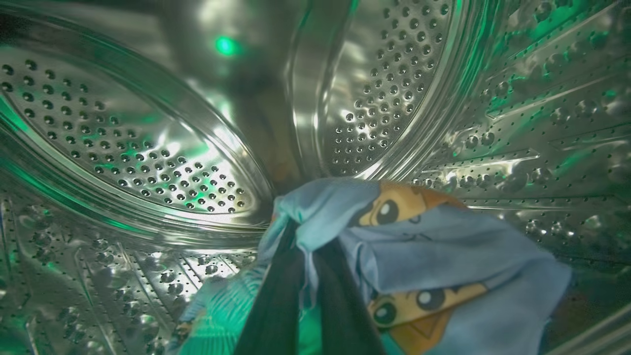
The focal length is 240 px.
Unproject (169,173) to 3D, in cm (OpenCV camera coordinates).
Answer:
(-17.8, 0.3, 30.1)

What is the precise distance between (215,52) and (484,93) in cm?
27.1

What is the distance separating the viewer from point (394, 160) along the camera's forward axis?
1.063ft

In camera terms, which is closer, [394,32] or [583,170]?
[583,170]

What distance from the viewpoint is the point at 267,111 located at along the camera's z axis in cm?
26.5

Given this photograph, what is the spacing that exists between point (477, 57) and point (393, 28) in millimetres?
95

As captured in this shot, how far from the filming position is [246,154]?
11.50 inches

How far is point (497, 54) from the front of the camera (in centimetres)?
23.3

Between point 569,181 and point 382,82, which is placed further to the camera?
point 382,82

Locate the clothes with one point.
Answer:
(434, 256)

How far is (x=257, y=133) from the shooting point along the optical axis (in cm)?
27.7

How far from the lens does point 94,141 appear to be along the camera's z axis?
0.263 metres

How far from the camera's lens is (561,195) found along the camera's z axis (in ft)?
0.570

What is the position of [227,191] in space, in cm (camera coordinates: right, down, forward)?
(-11.5, 2.8, 32.8)

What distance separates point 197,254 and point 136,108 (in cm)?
18.9

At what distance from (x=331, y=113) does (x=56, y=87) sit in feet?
0.924

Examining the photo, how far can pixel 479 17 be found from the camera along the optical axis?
0.235 m

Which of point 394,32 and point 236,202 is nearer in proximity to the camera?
point 394,32
